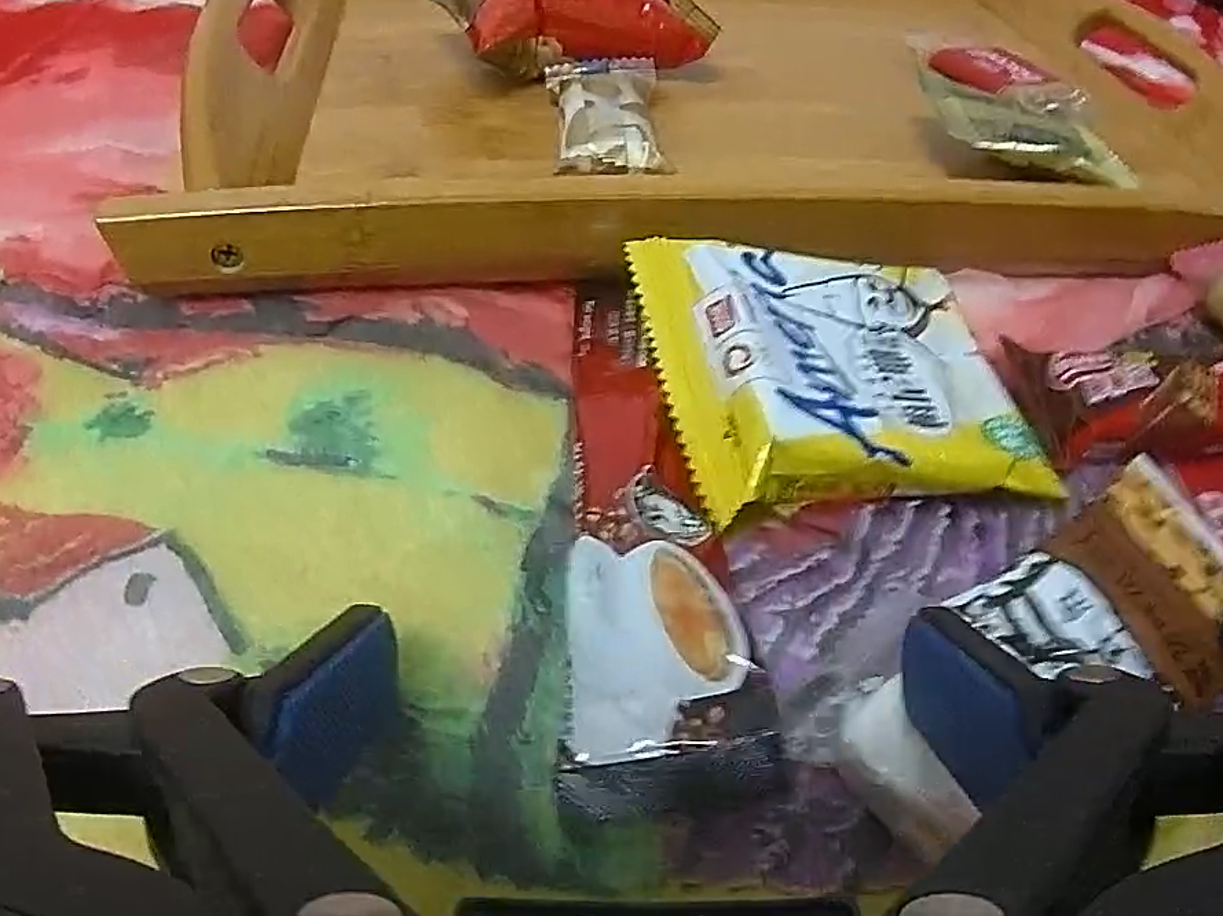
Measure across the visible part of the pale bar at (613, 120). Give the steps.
Actual size ~ 2.5 cm
Edge pixels: (559, 127), (649, 117)
Size in pixels = sqrt((649 - 559)**2 + (127 - 117)**2) = 91 px
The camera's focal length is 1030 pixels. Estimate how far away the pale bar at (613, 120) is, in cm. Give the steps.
Depth = focal length * actual size / size in pixels = 1030 * 2.5 / 91 = 28.3 cm
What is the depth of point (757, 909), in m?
0.063
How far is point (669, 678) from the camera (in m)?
0.163
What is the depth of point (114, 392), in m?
0.211
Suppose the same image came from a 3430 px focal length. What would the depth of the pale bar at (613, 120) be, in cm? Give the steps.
Depth = focal length * actual size / size in pixels = 3430 * 2.5 / 91 = 94.2 cm
